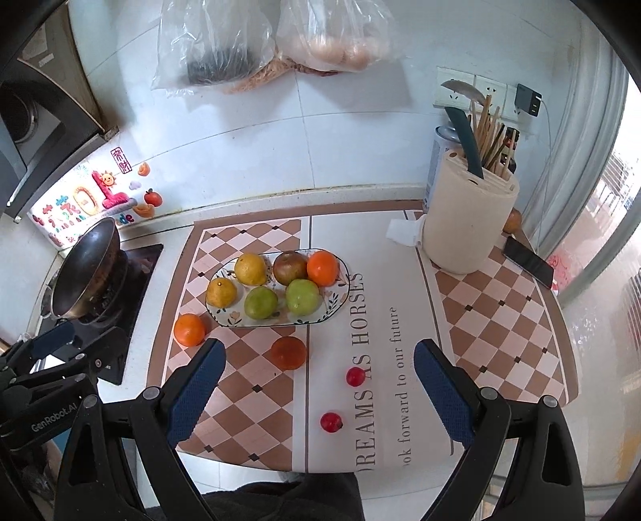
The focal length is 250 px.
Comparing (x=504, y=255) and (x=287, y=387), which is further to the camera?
(x=504, y=255)

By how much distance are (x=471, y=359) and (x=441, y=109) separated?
47.6 centimetres

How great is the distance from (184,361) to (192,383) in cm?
39.8

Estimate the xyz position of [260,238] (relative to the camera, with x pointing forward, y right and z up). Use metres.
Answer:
(0.549, -0.133, 0.078)

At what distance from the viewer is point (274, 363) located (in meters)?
0.384

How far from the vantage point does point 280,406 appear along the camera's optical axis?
13.47 inches

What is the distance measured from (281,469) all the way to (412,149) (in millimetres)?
646

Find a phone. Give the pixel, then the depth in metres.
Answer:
(528, 261), 0.415 metres

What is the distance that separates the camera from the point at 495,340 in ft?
1.143

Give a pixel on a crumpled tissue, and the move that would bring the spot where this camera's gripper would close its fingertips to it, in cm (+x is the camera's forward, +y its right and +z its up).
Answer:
[402,232], offset (36.8, 17.6, 12.1)

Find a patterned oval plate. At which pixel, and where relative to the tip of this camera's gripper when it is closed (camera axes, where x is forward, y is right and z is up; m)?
(341, 299), offset (0.284, 0.036, -0.008)

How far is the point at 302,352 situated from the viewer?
1.166ft

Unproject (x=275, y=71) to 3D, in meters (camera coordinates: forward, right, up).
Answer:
(0.299, -0.070, 0.326)

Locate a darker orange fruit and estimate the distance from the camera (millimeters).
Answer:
(287, 353), 343 millimeters

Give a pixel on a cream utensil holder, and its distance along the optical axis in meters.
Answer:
[468, 221], 0.337 meters

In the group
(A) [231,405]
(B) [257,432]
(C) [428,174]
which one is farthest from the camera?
(C) [428,174]

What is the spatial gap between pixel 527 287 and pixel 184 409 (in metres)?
0.592

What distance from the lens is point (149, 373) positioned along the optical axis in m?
0.384

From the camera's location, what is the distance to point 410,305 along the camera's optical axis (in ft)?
1.361

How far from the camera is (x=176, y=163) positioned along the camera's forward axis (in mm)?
468

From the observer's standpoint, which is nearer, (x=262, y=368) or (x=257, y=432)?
(x=257, y=432)

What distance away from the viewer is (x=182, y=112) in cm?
36.6
